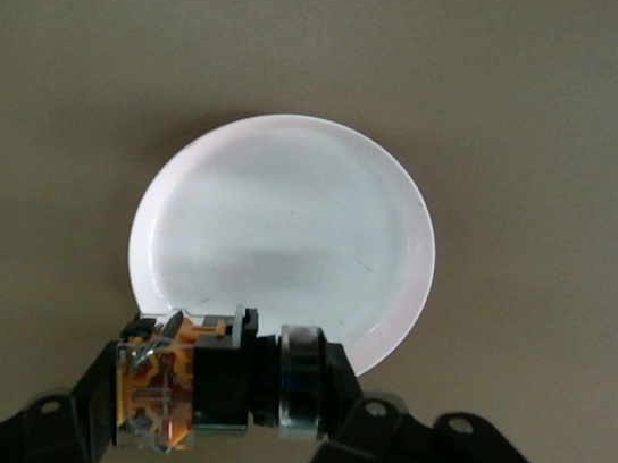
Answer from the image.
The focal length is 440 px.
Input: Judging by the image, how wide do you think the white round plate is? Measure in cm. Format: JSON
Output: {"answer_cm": 17.6}
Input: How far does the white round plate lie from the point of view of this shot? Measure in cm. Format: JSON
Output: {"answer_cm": 27.5}
